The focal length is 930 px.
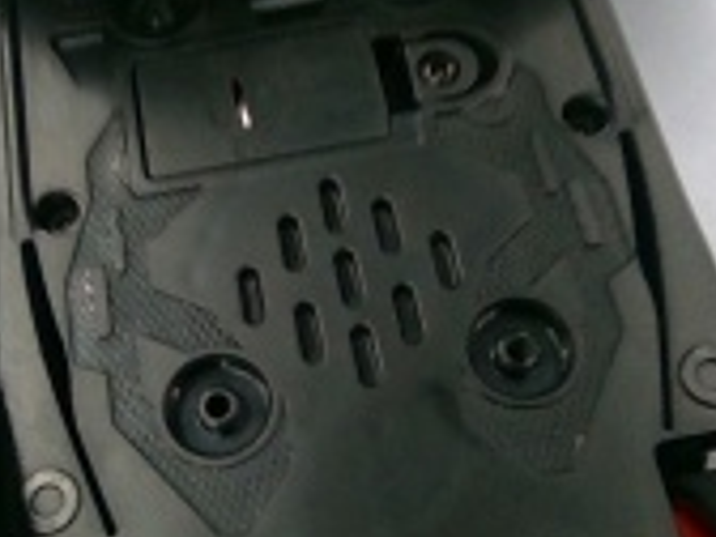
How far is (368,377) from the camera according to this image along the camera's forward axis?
7.5cm

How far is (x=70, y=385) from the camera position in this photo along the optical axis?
0.078m

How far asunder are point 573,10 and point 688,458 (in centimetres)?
4.5

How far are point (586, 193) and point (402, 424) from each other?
0.090 ft

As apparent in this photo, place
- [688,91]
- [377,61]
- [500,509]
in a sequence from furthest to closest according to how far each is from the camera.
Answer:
[688,91] > [377,61] > [500,509]

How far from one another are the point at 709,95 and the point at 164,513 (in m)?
0.103

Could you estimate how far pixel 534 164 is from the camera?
0.085 metres

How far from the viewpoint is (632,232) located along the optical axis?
0.083 m

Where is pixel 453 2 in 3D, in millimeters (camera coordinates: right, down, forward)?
(9, -26, 93)

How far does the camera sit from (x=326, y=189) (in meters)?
0.084

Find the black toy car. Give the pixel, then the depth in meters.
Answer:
[334, 291], 0.078 meters

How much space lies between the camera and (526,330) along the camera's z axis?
78mm

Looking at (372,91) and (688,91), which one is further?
(688,91)

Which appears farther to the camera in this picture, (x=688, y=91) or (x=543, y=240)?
(x=688, y=91)

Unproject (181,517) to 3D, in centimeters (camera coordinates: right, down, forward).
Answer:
(-1.4, 1.9, 6.9)

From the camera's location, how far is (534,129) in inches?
3.42

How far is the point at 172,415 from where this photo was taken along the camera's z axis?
74 millimetres

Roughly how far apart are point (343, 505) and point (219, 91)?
0.041 metres
